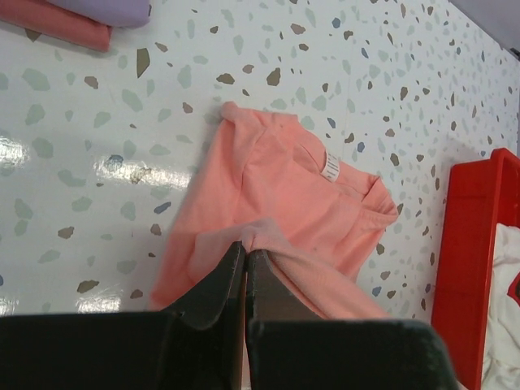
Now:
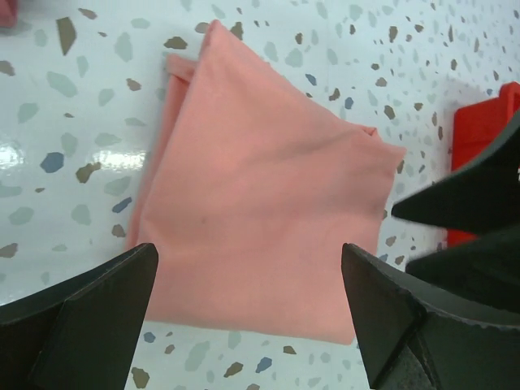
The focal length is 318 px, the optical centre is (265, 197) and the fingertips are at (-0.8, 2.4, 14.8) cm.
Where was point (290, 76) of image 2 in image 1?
[314, 118]
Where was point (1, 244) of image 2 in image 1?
[62, 225]
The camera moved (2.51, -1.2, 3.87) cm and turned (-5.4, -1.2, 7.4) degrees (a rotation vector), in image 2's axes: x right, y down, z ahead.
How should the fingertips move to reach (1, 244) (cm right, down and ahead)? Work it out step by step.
In image 1: (62, 225)
Lens distortion: small
Corrected for the turn = (62, 225) rotated by (5.4, 1.2, -7.4) degrees = (76, 220)
Shift in x = 76 - 1 = 75 px
Pixels from centre = 76 - 265 = -189 px
Depth = (focal length * move right - pixels from centre * move ahead) / shift = (318 * 2.51 - (-189) * 3.87) / 75 = (798.18 - (-731.43)) / 75 = 1529.61 / 75 = 20.4 cm
Right of the camera: about -17.2 cm
Down from the camera: about 3.0 cm
From the fingertips = (right, down, depth) - fingertips = (-17.2, 3.0, 20.4) - (-0.8, 2.4, 14.8) = (-16.4, 0.6, 5.6) cm
Between the fingers? no
